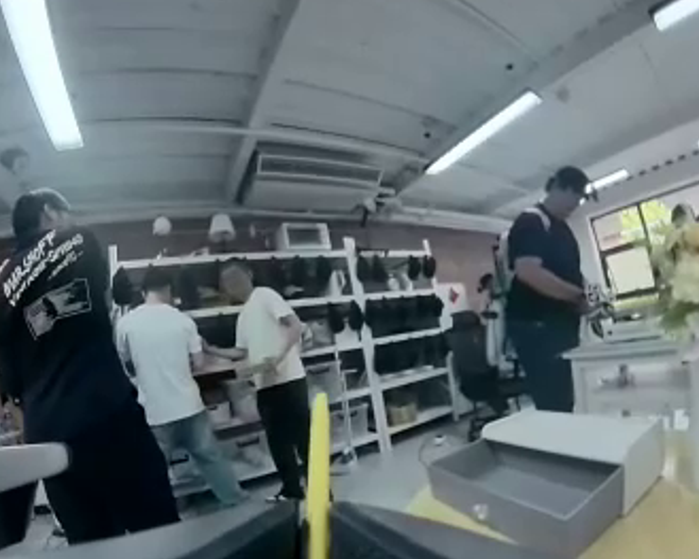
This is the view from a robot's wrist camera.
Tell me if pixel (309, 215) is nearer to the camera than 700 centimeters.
yes
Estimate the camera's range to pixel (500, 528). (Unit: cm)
29.6 centimeters
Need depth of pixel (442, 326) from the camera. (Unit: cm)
350.7 centimeters
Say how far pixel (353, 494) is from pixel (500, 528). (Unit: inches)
80.7 inches
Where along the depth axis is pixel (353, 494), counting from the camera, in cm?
193.8 centimeters
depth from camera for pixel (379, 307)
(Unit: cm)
313.8 centimeters
